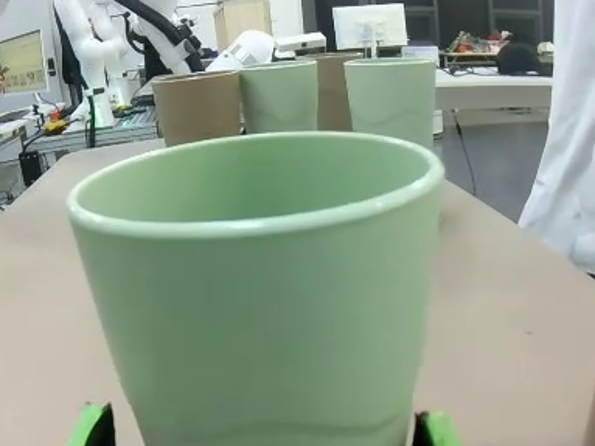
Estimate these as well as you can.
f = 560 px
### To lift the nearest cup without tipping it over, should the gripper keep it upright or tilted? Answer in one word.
Upright

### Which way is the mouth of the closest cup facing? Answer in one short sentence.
Its mouth is facing up.

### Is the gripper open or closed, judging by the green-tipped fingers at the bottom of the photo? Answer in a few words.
Open, with fingers apart

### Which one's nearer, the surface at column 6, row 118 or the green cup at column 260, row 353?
The green cup at column 260, row 353.

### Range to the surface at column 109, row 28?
276.6 cm.

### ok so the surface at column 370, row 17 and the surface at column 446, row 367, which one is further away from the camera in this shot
The surface at column 370, row 17 is further.

